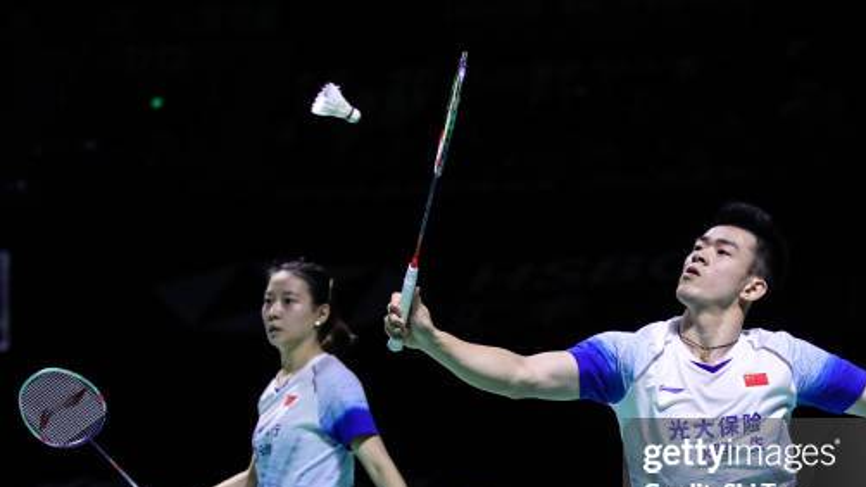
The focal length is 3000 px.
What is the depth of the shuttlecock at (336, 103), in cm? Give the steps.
Endpoints: (310, 105), (361, 116)
Physical span: about 13.2 cm
Span in pixels = sqrt((361 - 310)^2 + (116 - 105)^2) = 52 px
Distance from the camera = focal length * physical span / span in pixels = 3000 * 13.2 / 52 = 761.5 cm
